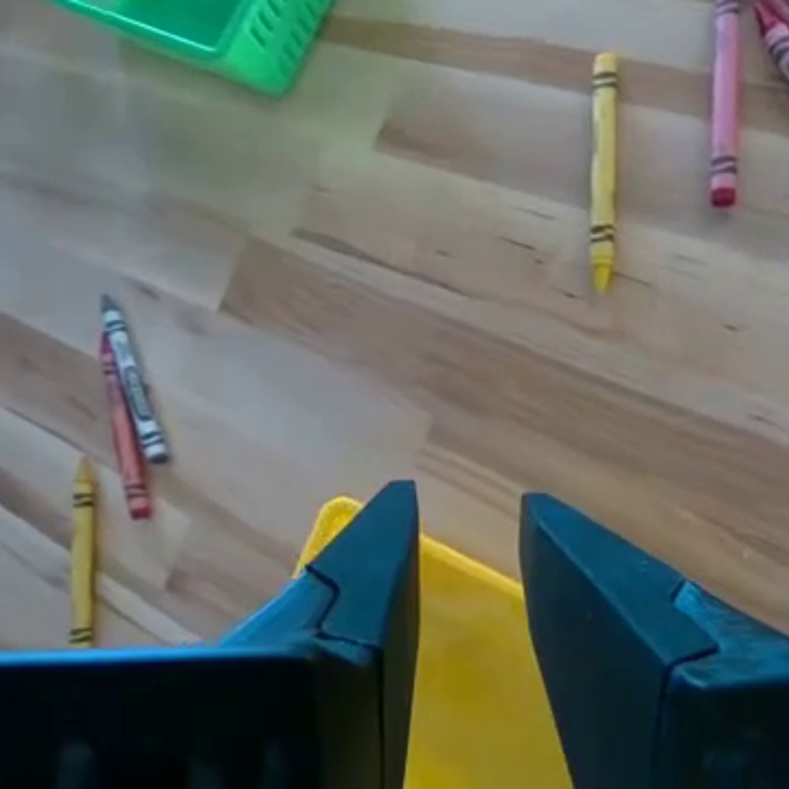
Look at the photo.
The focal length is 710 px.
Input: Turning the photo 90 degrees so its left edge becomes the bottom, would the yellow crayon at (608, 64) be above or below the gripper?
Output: Above
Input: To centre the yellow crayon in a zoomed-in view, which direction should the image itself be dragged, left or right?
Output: Left
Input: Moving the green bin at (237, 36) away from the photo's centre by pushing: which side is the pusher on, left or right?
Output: Right
